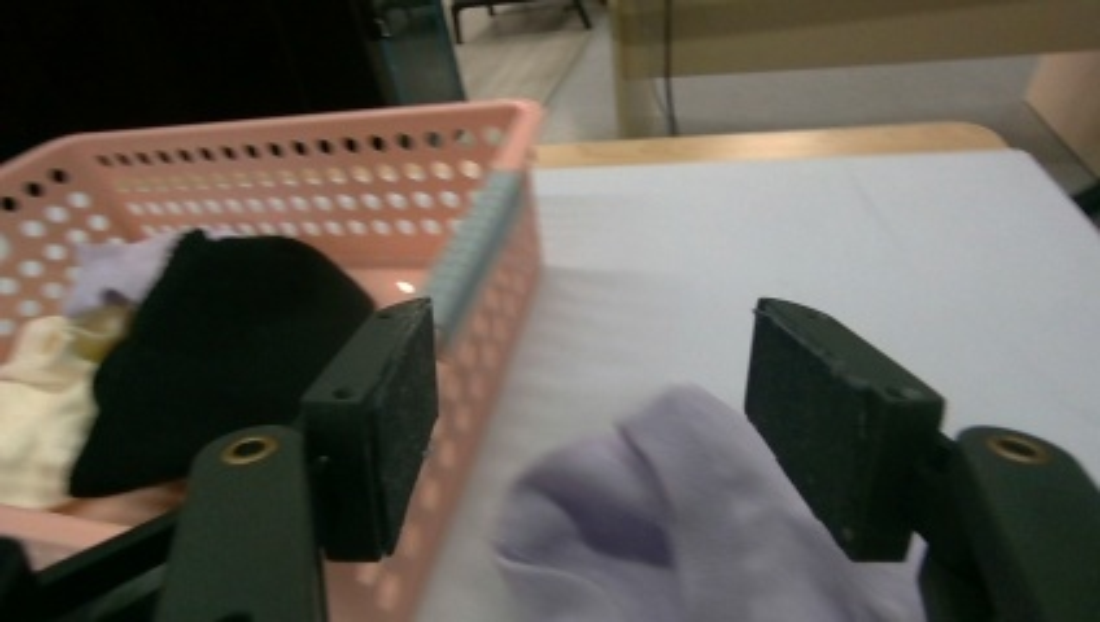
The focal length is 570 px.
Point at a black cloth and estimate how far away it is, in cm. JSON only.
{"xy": [252, 309], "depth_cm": 22.8}
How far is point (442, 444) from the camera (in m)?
0.184
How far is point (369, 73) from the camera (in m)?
1.347
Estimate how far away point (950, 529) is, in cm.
6.4
